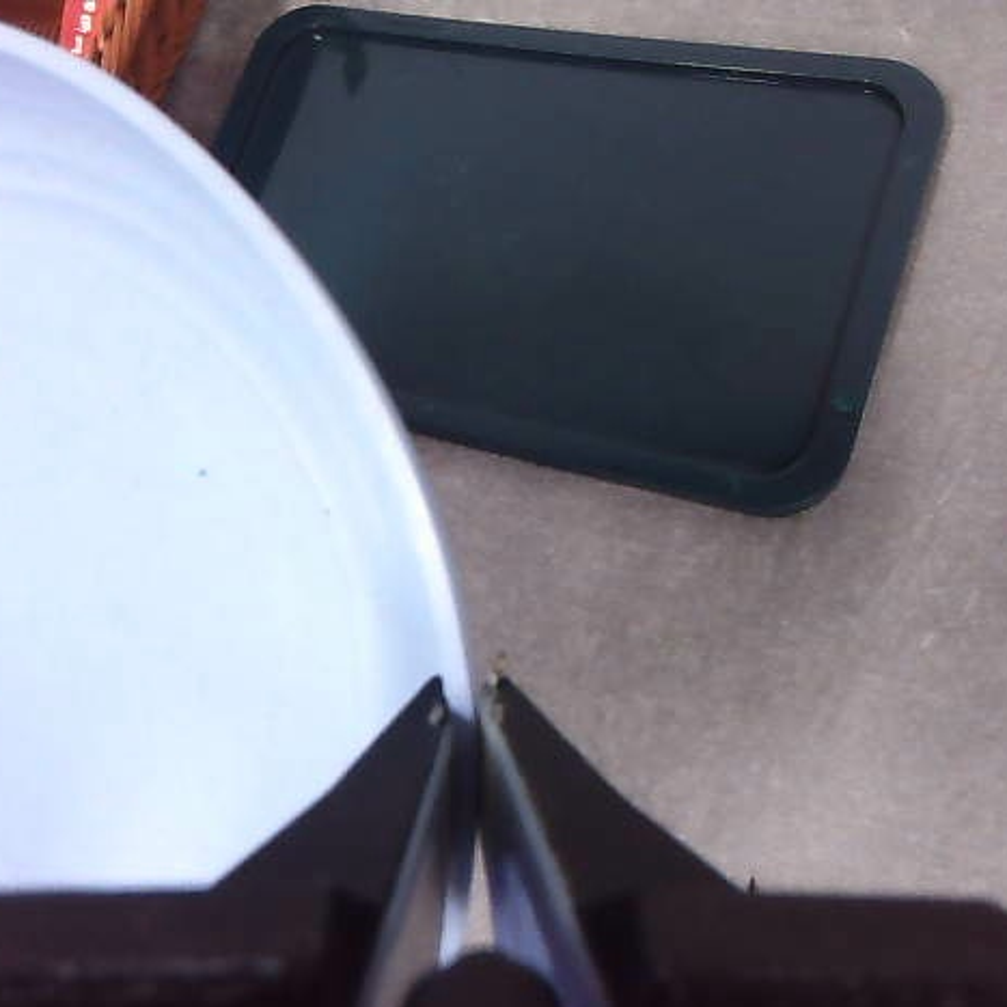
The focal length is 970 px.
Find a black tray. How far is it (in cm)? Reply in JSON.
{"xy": [594, 238], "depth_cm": 34.9}
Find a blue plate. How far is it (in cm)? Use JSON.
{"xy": [39, 497], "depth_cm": 16.4}
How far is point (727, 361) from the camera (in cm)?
32.4
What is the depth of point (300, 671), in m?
0.154
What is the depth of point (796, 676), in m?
0.296
